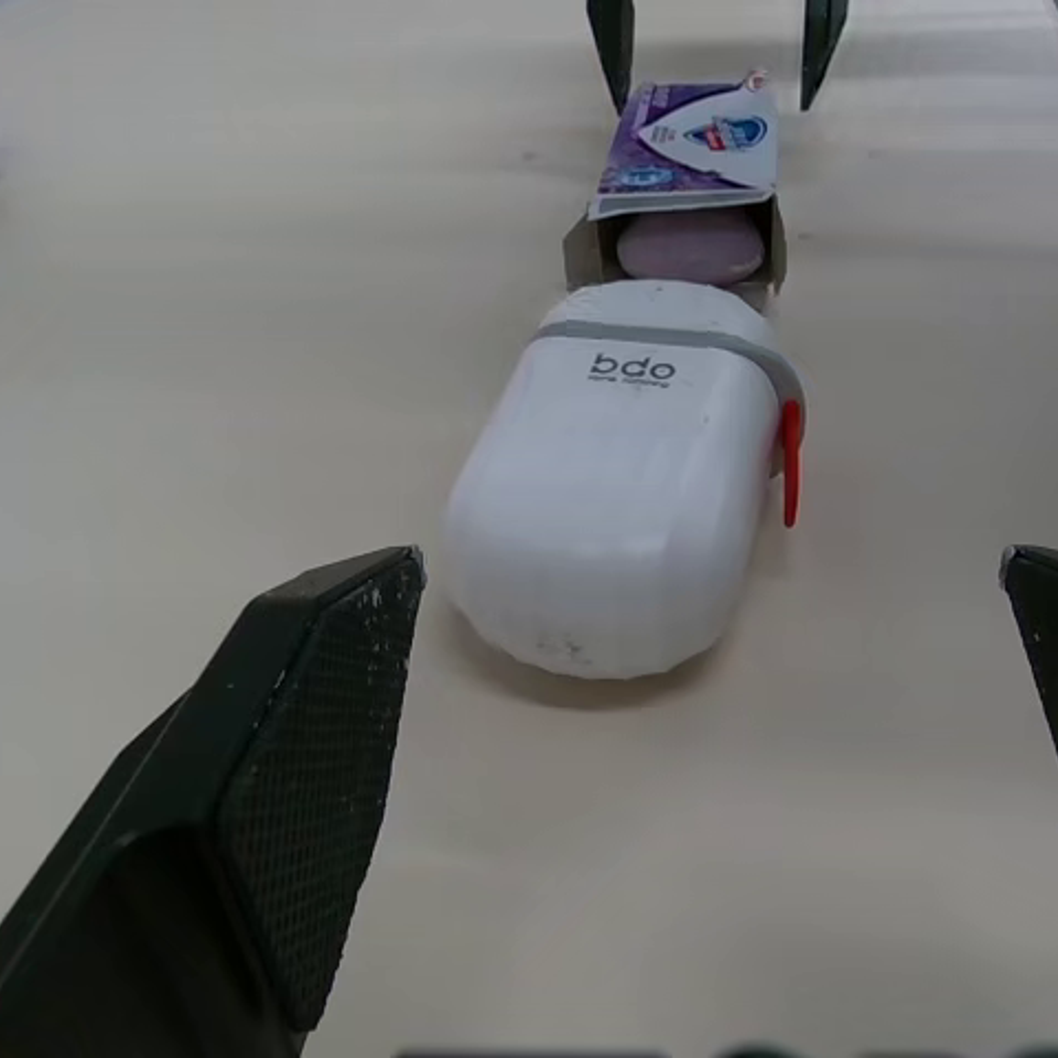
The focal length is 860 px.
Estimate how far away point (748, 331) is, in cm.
19.7
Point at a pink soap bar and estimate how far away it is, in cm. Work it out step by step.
Pixel: (686, 247)
Endpoints: (618, 256), (763, 245)
Apparent size = √((763 − 618)² + (256 − 245)²) = 145 px
True size ≈ 4.7 cm
Distance = focal length × true size ÷ apparent size = 860 × 4.7 ÷ 145 = 27.9 cm
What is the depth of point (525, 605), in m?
0.162
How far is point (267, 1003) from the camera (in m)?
0.066
